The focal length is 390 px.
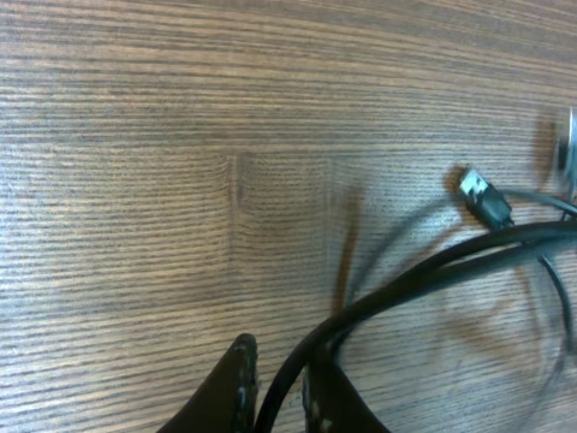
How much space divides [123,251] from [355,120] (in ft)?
0.31

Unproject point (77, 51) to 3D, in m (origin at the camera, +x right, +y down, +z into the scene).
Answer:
(-0.062, -0.049, 0.114)

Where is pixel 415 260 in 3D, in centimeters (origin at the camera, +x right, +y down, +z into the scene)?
(5.3, 1.8, 16.4)

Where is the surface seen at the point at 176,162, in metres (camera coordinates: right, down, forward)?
(-0.036, -0.017, 0.126)

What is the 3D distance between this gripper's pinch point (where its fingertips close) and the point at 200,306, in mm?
46

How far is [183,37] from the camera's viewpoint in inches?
4.92

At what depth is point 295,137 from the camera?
5.55 inches

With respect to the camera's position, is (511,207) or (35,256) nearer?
(35,256)

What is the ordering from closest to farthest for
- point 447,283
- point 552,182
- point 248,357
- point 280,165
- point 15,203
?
1. point 248,357
2. point 15,203
3. point 280,165
4. point 447,283
5. point 552,182

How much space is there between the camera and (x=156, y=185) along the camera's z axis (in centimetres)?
12.4

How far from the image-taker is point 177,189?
4.98 inches

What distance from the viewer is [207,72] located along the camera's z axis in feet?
0.42

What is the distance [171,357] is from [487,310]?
140 mm

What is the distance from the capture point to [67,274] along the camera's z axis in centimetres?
11.6

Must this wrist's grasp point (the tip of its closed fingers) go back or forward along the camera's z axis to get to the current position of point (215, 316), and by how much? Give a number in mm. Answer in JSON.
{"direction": "forward", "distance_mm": 38}

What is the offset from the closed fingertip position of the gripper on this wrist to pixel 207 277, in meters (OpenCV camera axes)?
(-0.026, -0.014, 0.036)

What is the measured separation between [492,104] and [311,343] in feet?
0.48

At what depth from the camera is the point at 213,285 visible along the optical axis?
0.434 feet

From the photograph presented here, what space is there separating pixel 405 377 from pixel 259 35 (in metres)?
0.15

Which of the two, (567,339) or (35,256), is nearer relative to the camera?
(35,256)

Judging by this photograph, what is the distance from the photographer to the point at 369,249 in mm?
155

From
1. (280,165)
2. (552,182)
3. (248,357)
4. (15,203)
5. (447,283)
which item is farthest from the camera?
(552,182)

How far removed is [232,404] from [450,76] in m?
0.16

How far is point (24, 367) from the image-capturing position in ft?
0.37

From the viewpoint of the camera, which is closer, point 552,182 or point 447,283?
point 447,283

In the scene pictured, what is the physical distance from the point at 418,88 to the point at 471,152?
3.9cm

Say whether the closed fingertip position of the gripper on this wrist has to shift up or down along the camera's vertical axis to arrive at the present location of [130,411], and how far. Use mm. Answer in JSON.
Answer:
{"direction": "down", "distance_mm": 29}
